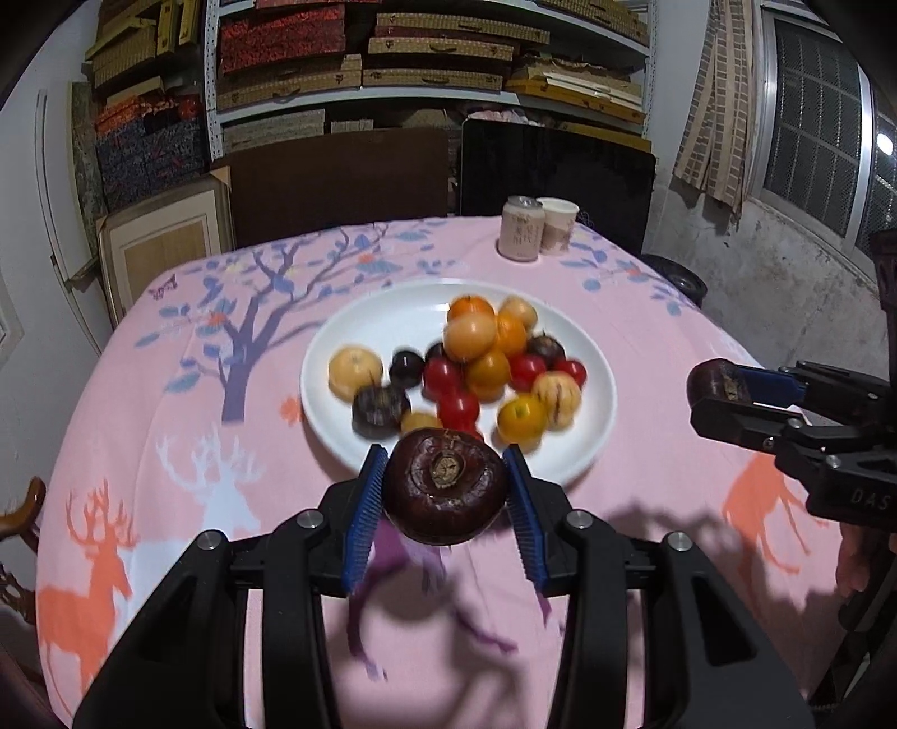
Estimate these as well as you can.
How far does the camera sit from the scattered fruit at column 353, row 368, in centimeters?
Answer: 25.7 cm.
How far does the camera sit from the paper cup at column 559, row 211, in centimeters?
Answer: 47.0 cm.
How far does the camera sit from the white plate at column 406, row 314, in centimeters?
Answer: 35.1 cm.
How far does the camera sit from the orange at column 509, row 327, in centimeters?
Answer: 29.0 cm.
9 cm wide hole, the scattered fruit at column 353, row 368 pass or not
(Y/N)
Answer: Y.
